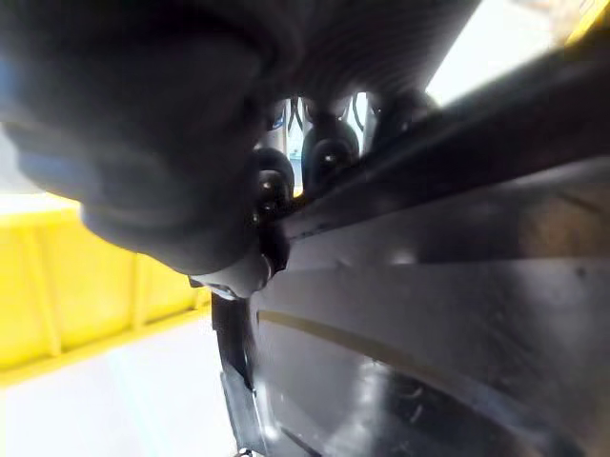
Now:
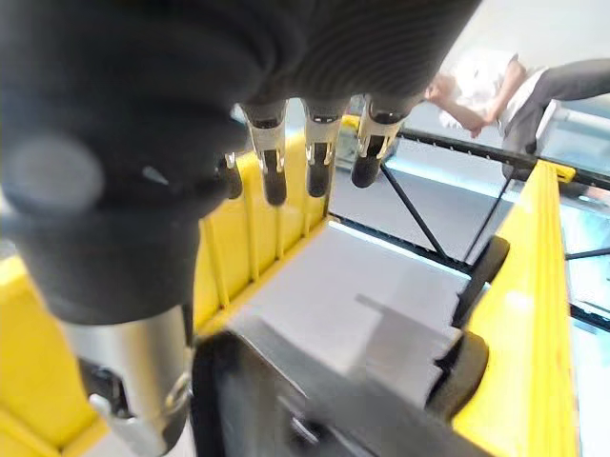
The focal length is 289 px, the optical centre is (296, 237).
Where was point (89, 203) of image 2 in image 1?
moved
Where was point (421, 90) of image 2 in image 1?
moved
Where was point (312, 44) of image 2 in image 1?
on the gripper
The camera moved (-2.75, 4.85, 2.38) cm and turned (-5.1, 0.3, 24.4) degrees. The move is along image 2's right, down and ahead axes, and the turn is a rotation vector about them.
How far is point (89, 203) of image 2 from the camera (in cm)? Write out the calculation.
Match in image 1: it moved, so can't triangulate
Depth: about 5.0 cm
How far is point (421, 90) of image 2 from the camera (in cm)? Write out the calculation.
Match in image 1: it moved, so can't triangulate
Depth: about 9.1 cm
